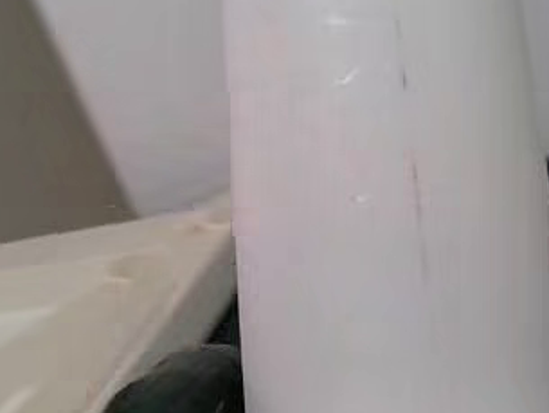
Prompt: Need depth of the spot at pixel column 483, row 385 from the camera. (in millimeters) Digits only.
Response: 62

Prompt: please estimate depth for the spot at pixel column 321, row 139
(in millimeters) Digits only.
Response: 69

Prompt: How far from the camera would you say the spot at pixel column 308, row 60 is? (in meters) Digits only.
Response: 0.071

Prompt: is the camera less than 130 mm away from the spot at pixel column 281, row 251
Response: yes

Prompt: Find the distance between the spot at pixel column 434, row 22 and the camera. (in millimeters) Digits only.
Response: 69

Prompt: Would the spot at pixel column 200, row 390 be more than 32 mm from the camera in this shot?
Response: yes

